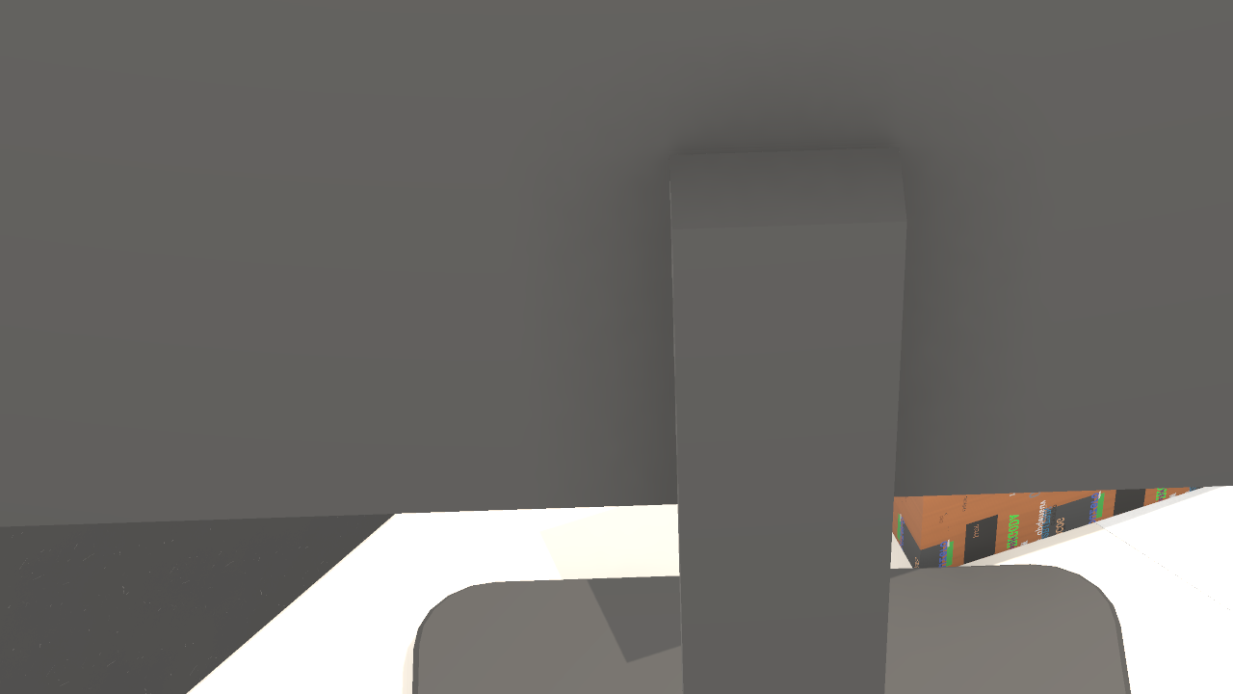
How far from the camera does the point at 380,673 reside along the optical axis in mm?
1062

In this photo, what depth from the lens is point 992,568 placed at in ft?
3.51

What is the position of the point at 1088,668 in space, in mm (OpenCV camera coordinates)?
(145, 99, 1042)

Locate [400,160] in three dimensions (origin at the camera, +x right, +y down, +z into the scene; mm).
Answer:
(-52, -45, 815)

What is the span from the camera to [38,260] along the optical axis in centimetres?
83.8

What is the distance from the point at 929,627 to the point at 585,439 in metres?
0.20

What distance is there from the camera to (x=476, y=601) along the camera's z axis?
3.500ft

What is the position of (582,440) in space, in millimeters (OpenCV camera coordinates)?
(-9, 25, 891)

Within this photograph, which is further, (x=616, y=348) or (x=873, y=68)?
(x=616, y=348)

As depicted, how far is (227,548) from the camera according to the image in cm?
147.7

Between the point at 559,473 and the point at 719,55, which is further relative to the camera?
the point at 559,473

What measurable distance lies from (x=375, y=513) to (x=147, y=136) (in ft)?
0.48

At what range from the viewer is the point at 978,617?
105.7cm

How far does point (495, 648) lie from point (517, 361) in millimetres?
207

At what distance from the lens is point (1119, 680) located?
1.04 m

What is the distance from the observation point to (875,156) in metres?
0.81

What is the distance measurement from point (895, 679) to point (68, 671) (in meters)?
0.50

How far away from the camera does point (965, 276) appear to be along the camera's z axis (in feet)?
2.78

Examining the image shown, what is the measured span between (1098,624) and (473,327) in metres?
0.28

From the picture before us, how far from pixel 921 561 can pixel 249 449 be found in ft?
0.88
